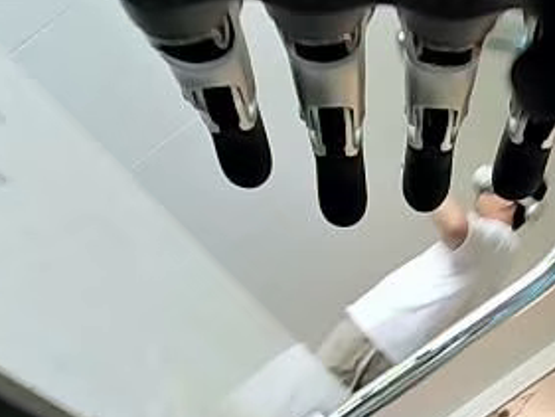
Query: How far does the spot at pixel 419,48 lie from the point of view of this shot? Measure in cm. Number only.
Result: 15.3
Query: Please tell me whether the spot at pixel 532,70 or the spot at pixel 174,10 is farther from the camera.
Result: spot at pixel 174,10
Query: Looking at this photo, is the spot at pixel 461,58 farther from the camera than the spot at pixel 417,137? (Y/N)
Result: N
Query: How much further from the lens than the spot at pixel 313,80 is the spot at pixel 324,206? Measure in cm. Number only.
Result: 4.5
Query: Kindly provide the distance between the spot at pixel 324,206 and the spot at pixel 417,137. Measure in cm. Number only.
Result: 4.2
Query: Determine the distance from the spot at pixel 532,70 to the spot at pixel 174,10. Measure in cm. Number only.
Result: 7.1
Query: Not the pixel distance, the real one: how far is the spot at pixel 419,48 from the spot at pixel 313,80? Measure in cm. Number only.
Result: 3.0
